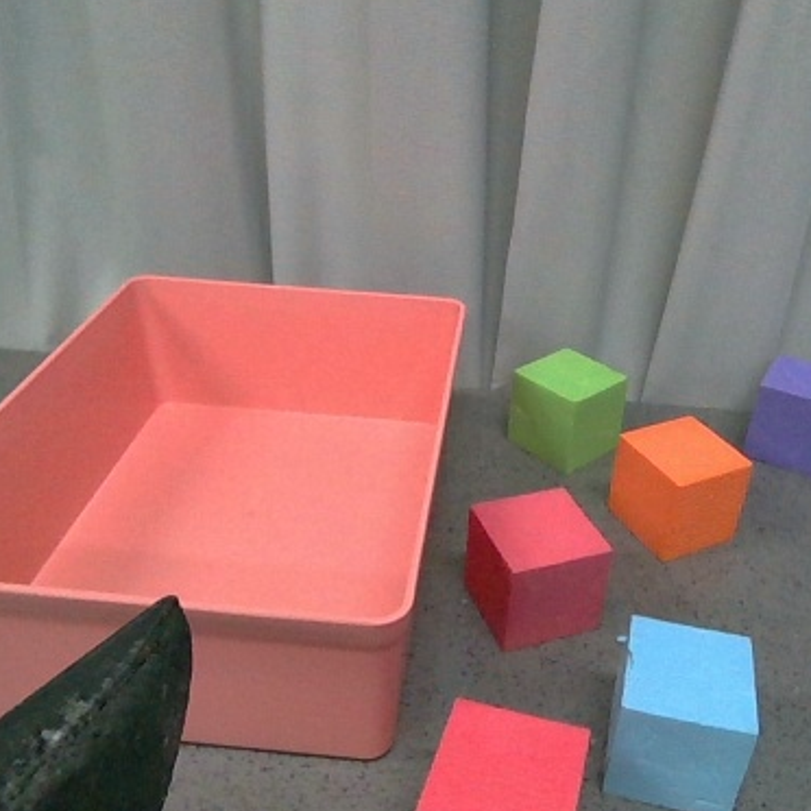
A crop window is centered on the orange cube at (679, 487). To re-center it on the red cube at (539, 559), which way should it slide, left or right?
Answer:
Left.
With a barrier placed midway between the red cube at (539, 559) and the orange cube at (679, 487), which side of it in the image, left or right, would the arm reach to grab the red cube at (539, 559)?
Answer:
Left.
